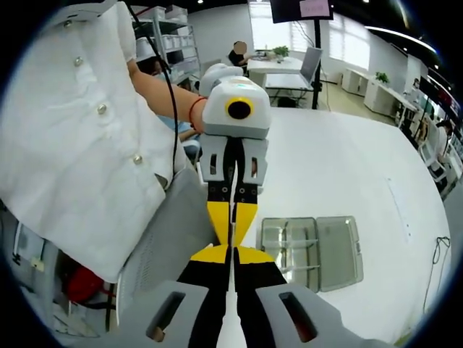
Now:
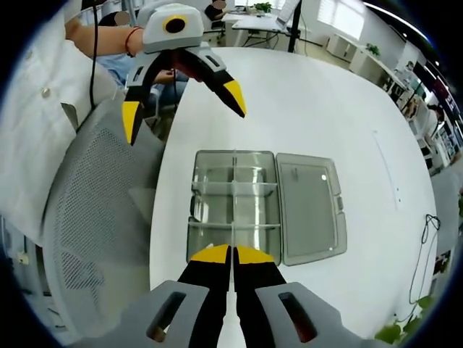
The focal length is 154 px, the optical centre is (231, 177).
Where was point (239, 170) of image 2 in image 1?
[289, 230]
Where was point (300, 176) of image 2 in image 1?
[331, 231]
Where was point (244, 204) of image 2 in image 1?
[293, 254]
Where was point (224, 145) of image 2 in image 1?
[276, 210]
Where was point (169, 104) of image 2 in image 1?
hidden
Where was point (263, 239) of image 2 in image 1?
[305, 276]
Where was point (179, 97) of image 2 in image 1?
hidden
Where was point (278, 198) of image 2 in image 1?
[317, 249]
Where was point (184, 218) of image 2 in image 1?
hidden
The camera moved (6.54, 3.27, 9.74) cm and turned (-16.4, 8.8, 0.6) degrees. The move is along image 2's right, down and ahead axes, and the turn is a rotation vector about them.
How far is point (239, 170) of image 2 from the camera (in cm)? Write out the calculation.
In image 1: (289, 230)
Lens distortion: too large to triangulate
Estimated depth ≈ 25.5 cm
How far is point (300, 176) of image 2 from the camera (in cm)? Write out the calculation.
In image 1: (331, 231)
Lens distortion: too large to triangulate
Estimated depth ≈ 22.4 cm
